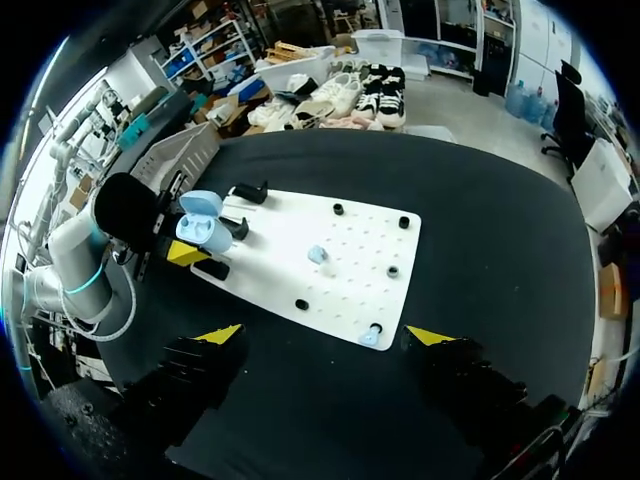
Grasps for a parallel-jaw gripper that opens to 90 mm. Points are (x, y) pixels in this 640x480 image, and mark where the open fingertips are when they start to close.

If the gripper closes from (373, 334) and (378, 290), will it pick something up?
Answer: No

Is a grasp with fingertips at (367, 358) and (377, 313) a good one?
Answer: Yes

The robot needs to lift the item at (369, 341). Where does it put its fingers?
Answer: [[360, 323], [381, 350]]

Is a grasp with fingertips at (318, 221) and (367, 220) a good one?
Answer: No

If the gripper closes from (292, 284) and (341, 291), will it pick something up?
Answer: No

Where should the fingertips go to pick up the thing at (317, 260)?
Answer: [[304, 262], [335, 260]]

